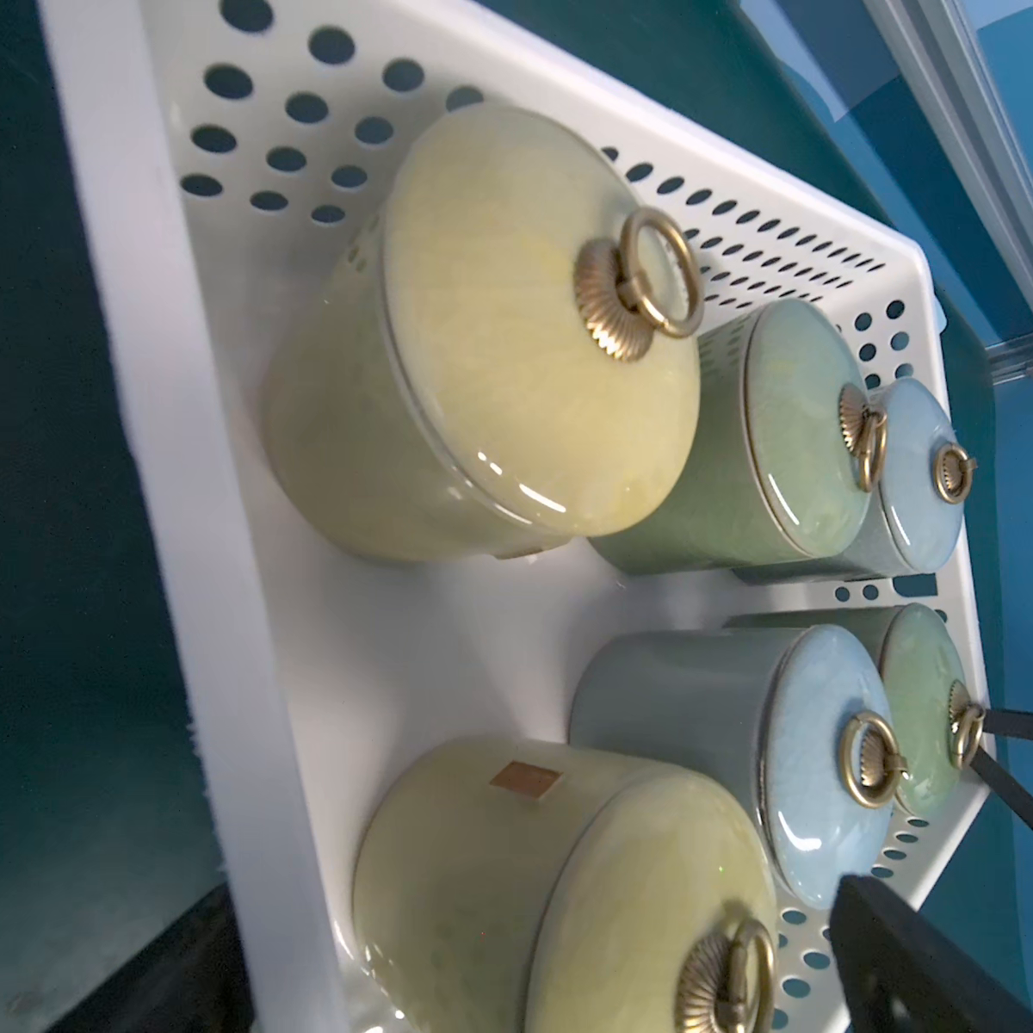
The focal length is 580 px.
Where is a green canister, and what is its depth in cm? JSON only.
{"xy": [771, 492], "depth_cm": 16.5}
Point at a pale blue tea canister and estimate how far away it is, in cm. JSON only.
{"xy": [760, 708], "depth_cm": 16.0}
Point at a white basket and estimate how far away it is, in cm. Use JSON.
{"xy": [347, 661], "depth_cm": 16.2}
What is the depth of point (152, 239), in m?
0.074
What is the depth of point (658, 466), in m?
0.123
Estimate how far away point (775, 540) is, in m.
0.172
